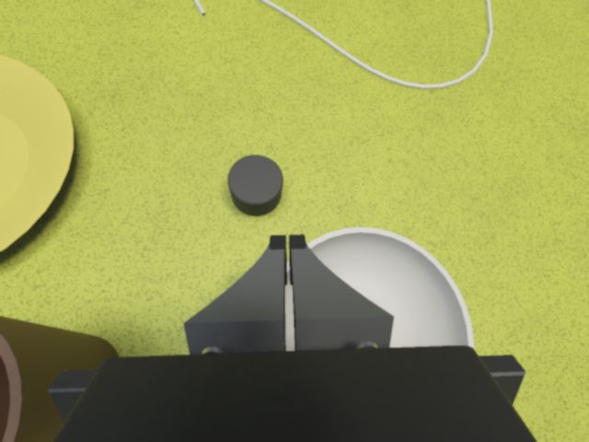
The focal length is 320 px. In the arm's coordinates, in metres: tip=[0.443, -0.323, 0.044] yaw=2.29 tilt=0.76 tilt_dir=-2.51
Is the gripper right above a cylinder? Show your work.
Cylinder: at (255, 185)
Spot straight below the gripper: (279, 275)
Error right in the picture ≈ -0.016 m
Error up in the picture ≈ 0.054 m
Picture right, in the arm's axes = (cos(yaw), sin(yaw)) = (cos(2.29), sin(2.29)) = (-0.659, 0.752)
Picture up, in the arm's axes = (-sin(yaw), cos(yaw)) = (-0.752, -0.659)
Move = error right * picture right + error up * picture up = -0.016 * (-0.659, 0.752) + 0.054 * (-0.752, -0.659) = (-0.030, -0.048) m
Target = tip + move = (0.443, -0.323) + (-0.030, -0.048) = (0.413, -0.371) m
Length of the move = sqrt((-0.030)^2 + (-0.048)^2) = 0.057 m
Lined up (within 0.02 m)? 0.057 >= 0.02, so no
